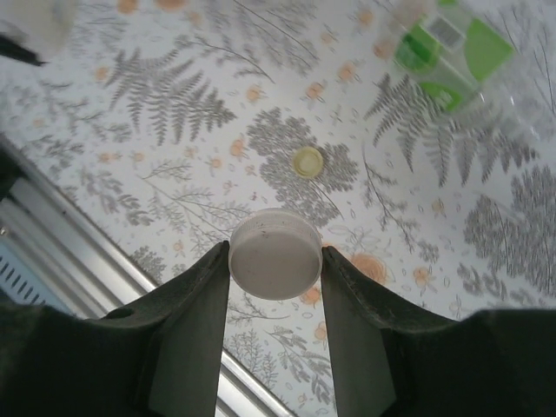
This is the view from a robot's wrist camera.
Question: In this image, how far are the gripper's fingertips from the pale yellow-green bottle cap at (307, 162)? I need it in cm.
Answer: 20.2 cm

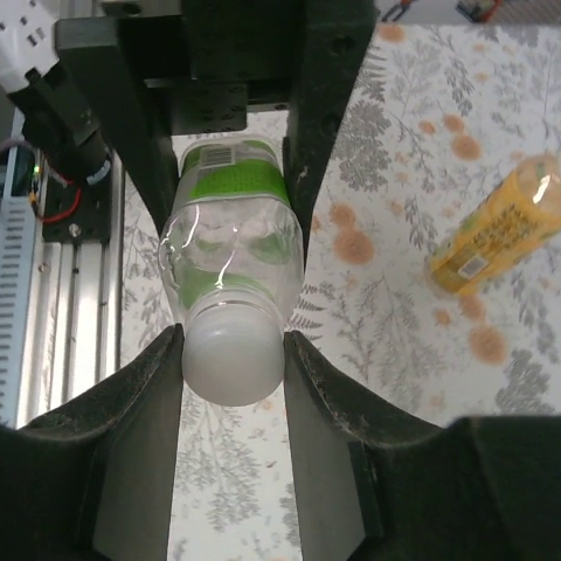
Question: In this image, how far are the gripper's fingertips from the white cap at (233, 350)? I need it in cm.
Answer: 1.5 cm

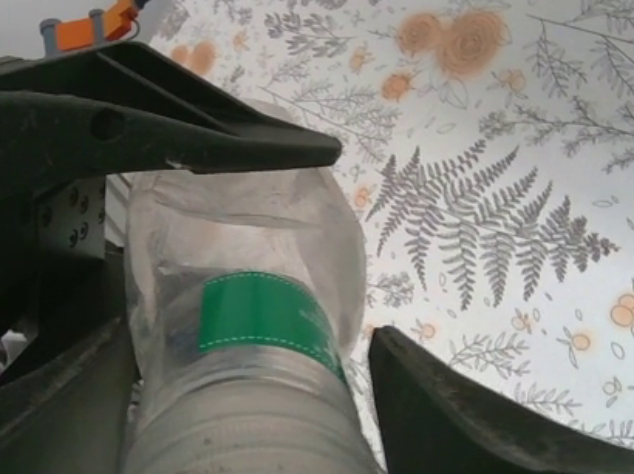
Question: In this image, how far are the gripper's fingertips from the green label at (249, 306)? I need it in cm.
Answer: 4.0 cm

